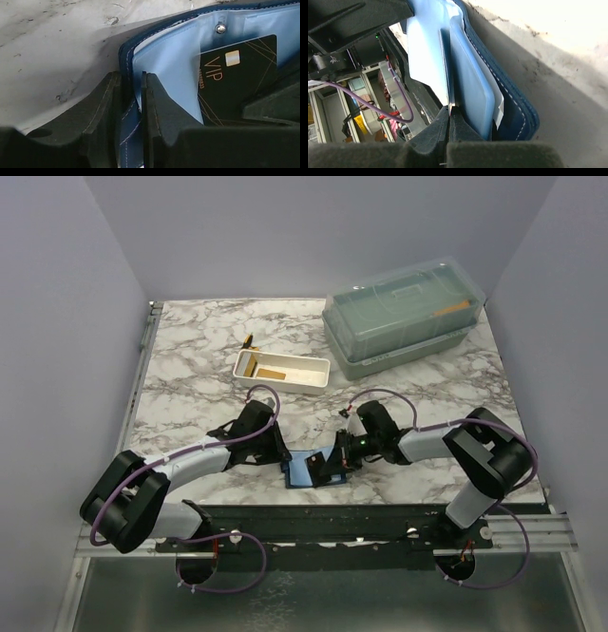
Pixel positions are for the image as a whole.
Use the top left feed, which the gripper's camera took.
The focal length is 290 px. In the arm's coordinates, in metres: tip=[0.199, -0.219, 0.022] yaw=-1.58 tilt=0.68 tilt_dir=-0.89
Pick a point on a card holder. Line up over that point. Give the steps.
Card holder: at (172, 54)
Where the gripper would land: (132, 79)
Error right in the picture ≈ 0.027 m
Error up in the picture ≈ 0.006 m
Picture right, in the arm's axes = (cos(yaw), sin(yaw)) = (cos(-1.58), sin(-1.58)) = (-0.009, -1.000)
Picture up, in the arm's axes = (-sin(yaw), cos(yaw)) = (1.000, -0.009)
Move = error right · picture right + error up · picture up = 0.027 · (-0.009, -1.000) + 0.006 · (1.000, -0.009) = (0.006, -0.027) m
New position = tip + move = (0.199, -0.219) + (0.006, -0.027) = (0.205, -0.246) m
Distance to move = √(0.006² + (-0.027)²) = 0.028 m
Already lined up (within 0.02 m)? 0.028 ≥ 0.02, so no
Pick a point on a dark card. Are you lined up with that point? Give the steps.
Dark card: at (237, 76)
Where the gripper would land: (132, 79)
Error right in the picture ≈ 0.075 m
Error up in the picture ≈ -0.020 m
Picture right, in the arm's axes = (cos(yaw), sin(yaw)) = (cos(-1.58), sin(-1.58)) = (-0.009, -1.000)
Picture up, in the arm's axes = (-sin(yaw), cos(yaw)) = (1.000, -0.009)
Move = error right · picture right + error up · picture up = 0.075 · (-0.009, -1.000) + (-0.020) · (1.000, -0.009) = (-0.021, -0.075) m
New position = tip + move = (0.199, -0.219) + (-0.021, -0.075) = (0.178, -0.294) m
Distance to move = √((-0.021)² + (-0.075)²) = 0.078 m
Lined up (within 0.02 m)? 0.078 ≥ 0.02, so no
